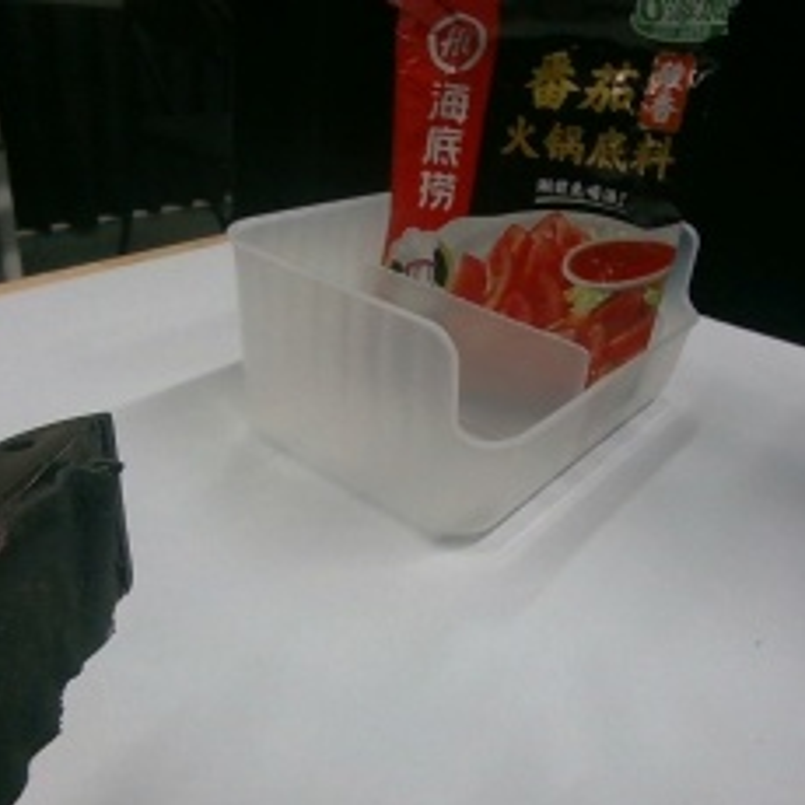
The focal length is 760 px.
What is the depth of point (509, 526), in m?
0.32
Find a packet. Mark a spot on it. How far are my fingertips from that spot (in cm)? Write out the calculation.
Where the fingertips would meet: at (492, 471), depth ≈ 11.4 cm
Packet: at (547, 89), depth ≈ 33.7 cm
Forward = object depth − fingertip depth = 33.7 − 11.4 = 22.3 cm
Right of the fingertips ≈ 4.4 cm
Down from the fingertips ≈ -15.5 cm
Total distance = √(forward² + right² + down²) = √(22.3² + 4.4² + (-15.5)²) = 27.5 cm
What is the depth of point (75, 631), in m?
0.08
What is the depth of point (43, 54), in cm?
213.2
